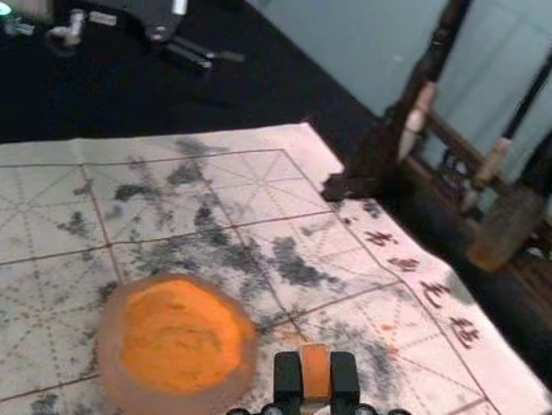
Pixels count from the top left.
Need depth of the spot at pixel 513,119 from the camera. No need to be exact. Approximately 34 cm
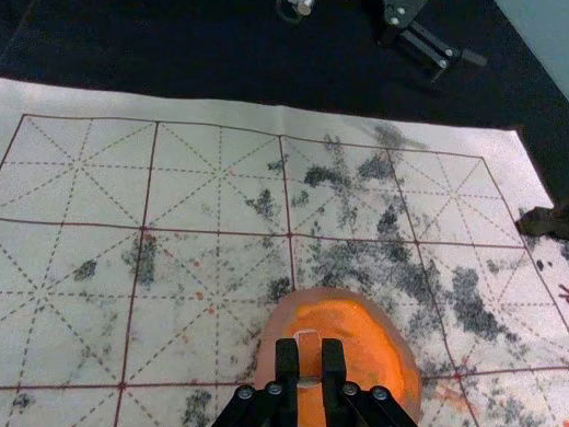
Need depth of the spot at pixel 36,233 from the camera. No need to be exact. Approximately 27 cm
